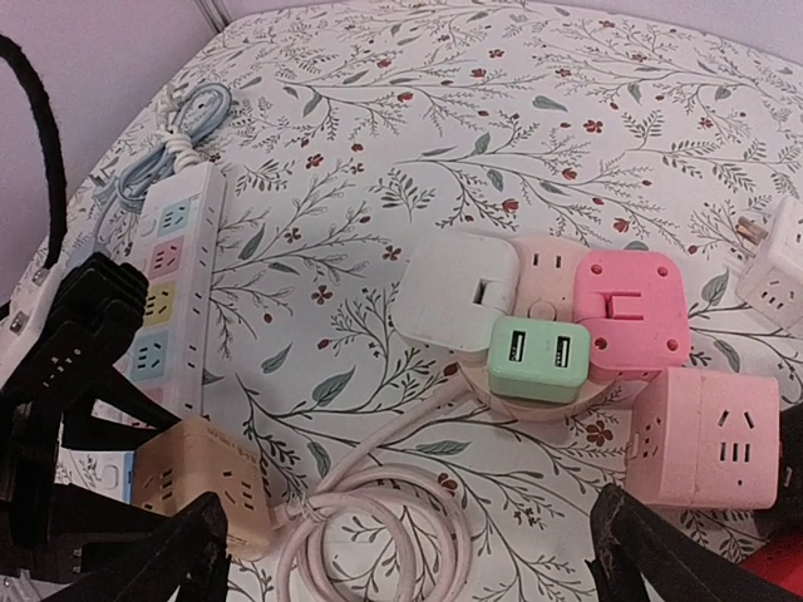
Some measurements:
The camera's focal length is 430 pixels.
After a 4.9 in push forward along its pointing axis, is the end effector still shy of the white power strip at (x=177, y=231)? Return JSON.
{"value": true}

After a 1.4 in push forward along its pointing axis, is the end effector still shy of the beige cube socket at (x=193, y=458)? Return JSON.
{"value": true}

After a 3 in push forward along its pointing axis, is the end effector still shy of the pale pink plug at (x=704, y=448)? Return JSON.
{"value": false}

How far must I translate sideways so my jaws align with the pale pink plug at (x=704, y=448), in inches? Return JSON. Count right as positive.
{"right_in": 4.8}

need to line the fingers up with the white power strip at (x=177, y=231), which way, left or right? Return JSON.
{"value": "left"}

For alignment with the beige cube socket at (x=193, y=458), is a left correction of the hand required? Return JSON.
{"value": true}

